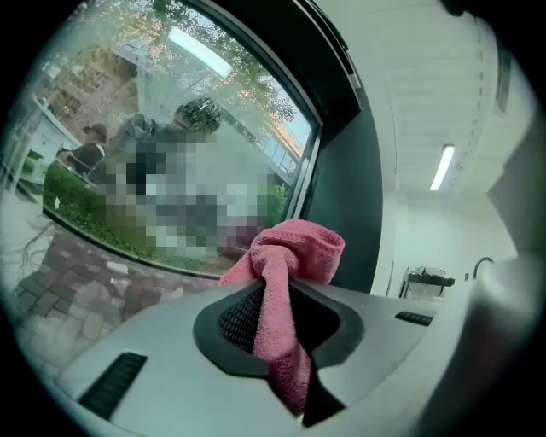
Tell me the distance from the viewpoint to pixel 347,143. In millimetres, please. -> Approx. 155 millimeters.
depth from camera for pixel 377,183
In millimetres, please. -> Approx. 108 millimeters.
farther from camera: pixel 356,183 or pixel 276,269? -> Pixel 356,183.
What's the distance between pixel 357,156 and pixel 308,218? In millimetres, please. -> Approx. 101 millimeters.
